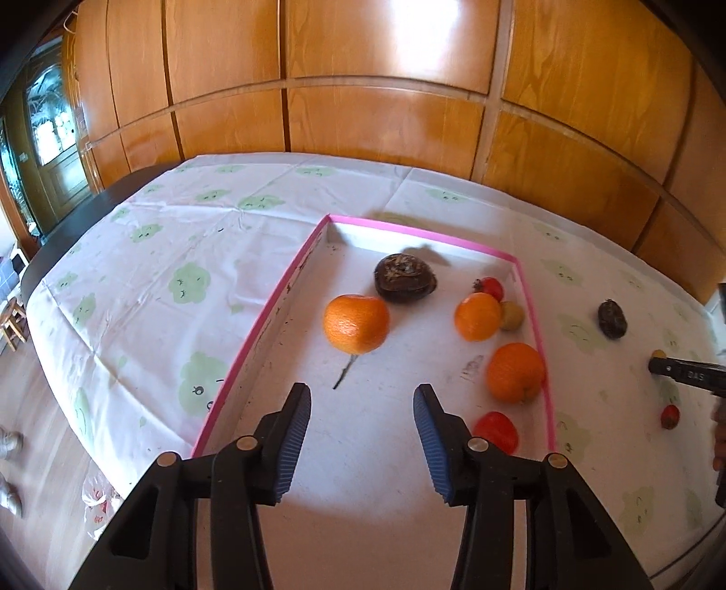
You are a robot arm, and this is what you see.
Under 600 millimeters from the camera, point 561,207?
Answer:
yes
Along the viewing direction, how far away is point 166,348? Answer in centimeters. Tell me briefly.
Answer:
The z-distance from the camera to point 166,348 is 18.3 centimeters.
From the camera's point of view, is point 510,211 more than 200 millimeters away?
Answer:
yes
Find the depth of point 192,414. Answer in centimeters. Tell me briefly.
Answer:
Relative to the camera, point 192,414 sits at a depth of 15.1 centimeters.
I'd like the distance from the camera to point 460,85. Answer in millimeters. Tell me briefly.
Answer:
Seen from the camera, point 460,85 lies at a depth of 308 millimeters.
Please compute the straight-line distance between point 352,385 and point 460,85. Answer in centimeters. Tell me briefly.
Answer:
The actual distance between point 352,385 and point 460,85 is close to 46.2 centimeters.
